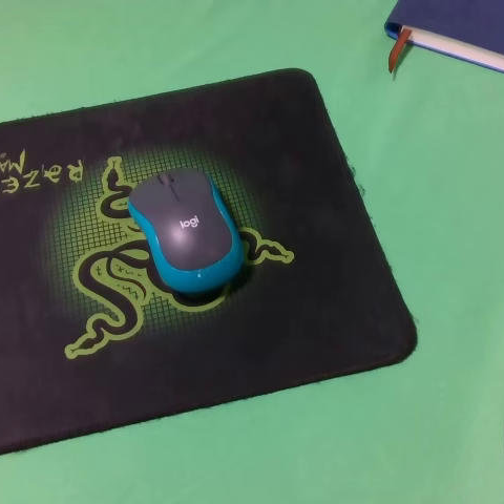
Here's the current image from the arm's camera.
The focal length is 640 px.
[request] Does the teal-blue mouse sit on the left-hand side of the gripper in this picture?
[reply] yes
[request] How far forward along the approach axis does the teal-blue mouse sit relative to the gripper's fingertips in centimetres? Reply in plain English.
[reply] The fingertips would draw even with the teal-blue mouse after a forward move of 23.7 cm.
